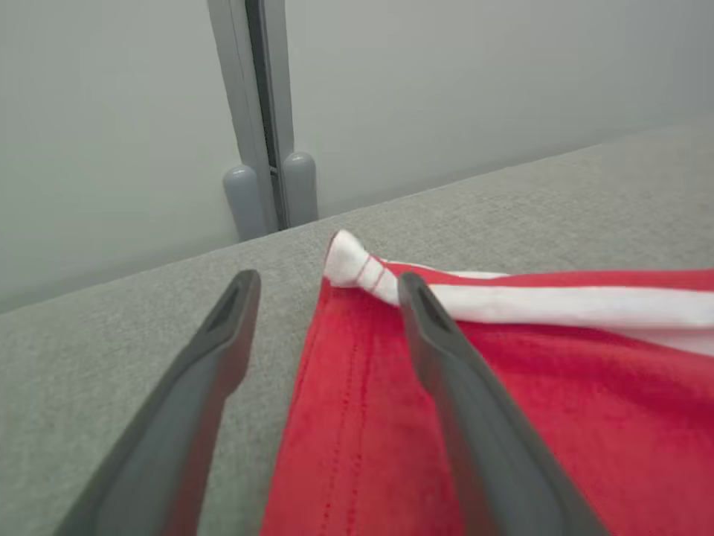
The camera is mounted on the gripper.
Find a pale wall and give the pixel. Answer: (50, 112)
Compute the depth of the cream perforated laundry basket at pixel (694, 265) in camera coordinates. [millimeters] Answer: cream perforated laundry basket not found
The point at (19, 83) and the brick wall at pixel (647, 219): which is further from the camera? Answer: not in frame
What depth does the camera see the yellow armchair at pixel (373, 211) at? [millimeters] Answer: not in frame
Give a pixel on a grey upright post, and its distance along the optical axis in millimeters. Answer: (280, 103), 366 millimeters
